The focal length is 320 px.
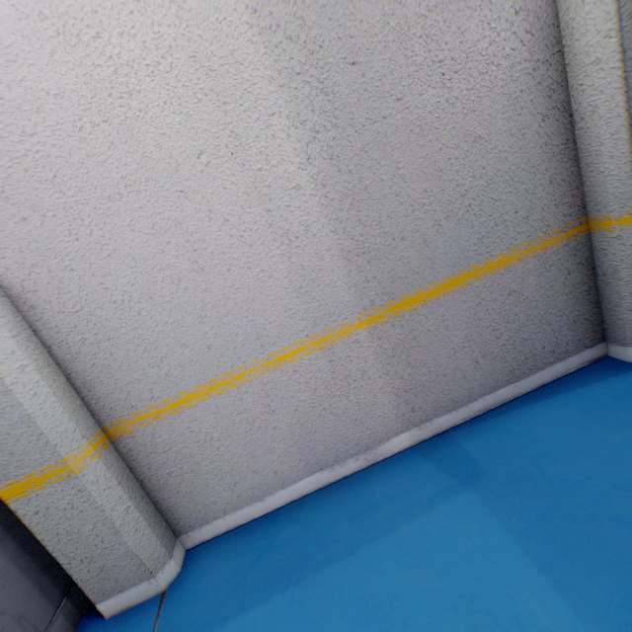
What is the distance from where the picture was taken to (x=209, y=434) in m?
2.07

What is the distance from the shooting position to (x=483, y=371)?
2283 mm

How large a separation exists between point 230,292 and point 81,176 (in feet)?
3.12

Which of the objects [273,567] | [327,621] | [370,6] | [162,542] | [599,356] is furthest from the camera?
[599,356]

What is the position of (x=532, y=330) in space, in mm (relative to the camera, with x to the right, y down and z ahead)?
(1555, 103, 2268)

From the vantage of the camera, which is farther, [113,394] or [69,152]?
[113,394]

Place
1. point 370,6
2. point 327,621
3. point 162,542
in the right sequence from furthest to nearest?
point 162,542 > point 370,6 > point 327,621

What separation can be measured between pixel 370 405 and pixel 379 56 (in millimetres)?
2093

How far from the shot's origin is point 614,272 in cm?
210

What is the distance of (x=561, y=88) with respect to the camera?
6.26 feet

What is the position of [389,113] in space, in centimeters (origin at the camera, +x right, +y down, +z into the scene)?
(42, -115, 179)

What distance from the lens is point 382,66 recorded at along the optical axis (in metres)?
1.73

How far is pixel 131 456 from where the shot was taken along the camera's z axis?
203 centimetres

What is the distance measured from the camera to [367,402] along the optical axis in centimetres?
220

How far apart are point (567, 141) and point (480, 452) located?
2.05m

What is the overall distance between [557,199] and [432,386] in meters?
1.48

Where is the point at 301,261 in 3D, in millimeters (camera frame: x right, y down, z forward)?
(-86, -331, 1908)

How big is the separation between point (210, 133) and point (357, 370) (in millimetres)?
1645

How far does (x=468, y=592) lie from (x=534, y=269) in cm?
191

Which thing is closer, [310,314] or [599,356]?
[310,314]

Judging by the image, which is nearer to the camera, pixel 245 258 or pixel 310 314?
pixel 245 258

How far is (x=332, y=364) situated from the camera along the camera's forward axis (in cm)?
209

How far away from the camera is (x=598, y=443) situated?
1.82 m
